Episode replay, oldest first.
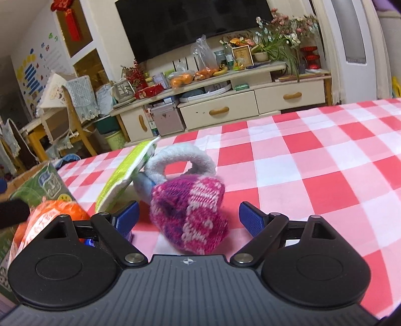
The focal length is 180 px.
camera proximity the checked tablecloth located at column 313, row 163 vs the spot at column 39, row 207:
the spot at column 39, row 207
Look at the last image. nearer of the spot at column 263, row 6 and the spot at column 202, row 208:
the spot at column 202, row 208
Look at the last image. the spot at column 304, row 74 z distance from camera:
958 millimeters
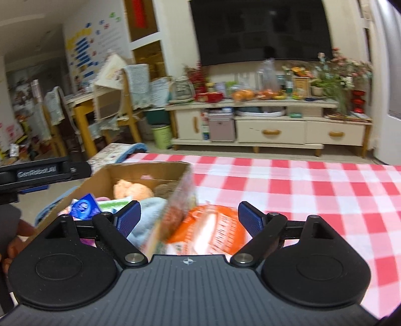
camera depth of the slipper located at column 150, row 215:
215 millimeters
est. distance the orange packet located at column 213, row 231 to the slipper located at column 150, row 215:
77 millimeters
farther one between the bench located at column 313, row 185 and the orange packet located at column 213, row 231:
the bench
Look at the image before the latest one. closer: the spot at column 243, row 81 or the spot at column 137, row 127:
the spot at column 243, row 81
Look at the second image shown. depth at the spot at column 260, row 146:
1392 millimeters
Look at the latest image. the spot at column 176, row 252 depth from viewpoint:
201 millimeters
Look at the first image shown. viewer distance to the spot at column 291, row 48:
943 millimeters
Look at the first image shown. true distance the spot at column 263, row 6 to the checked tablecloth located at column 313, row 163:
1360 millimeters
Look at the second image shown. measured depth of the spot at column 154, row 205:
232 millimeters
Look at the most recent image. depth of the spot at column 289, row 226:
80 millimeters
